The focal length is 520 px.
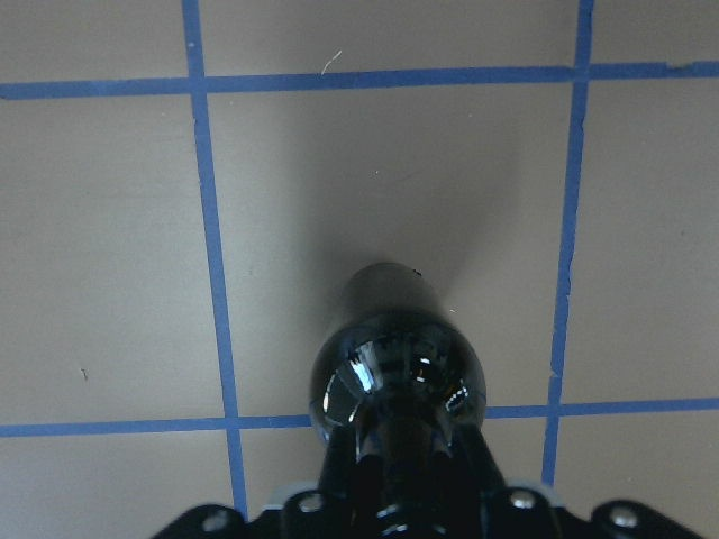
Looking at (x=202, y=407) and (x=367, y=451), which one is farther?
(x=202, y=407)

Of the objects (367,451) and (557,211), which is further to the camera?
(557,211)

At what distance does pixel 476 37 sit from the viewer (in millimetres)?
321

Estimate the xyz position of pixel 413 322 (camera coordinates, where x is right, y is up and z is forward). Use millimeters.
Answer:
(20, -22, 206)

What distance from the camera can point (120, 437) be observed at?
15.37 inches

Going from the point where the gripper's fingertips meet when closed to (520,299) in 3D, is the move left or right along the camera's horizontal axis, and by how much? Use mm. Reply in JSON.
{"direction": "right", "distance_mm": 99}

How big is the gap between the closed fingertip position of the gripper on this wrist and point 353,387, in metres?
0.038

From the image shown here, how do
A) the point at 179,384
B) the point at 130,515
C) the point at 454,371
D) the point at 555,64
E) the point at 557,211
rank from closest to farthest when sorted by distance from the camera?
1. the point at 454,371
2. the point at 555,64
3. the point at 557,211
4. the point at 179,384
5. the point at 130,515

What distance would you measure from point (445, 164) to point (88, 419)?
0.319m

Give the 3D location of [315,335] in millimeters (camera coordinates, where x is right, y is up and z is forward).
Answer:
(-35, -48, 372)

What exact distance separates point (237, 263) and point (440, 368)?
0.660 ft

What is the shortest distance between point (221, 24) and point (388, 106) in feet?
0.369

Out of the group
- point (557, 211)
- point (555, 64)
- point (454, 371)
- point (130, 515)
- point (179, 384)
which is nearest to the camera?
point (454, 371)

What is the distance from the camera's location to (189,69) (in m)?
0.322

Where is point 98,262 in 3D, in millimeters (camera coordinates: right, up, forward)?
(-182, 4, 354)

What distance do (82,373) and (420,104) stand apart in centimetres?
30.4

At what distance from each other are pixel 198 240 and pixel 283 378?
0.382 ft

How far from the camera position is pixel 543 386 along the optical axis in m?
0.386

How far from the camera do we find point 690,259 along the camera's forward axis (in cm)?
36.2

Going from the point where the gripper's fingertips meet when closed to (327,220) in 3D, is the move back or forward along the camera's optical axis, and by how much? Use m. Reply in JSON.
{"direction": "forward", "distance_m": 0.189}

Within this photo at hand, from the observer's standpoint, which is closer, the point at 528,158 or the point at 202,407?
the point at 528,158

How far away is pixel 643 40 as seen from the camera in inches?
12.73

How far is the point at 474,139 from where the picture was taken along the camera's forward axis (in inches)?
13.28

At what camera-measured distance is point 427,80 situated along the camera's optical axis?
0.327m

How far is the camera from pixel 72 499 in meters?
0.404

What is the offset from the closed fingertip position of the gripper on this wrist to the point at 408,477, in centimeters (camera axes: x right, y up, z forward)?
(-0.1, 0.7, -3.3)

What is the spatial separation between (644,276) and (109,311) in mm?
376
